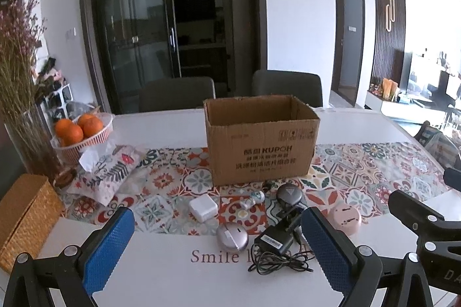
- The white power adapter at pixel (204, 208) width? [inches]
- Somewhere near 1.9 in.
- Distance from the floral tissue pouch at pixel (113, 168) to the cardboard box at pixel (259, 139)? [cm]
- About 34.4 cm apart.
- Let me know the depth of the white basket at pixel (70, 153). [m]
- Around 0.521 m.
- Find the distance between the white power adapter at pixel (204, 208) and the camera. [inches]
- 14.5 in.
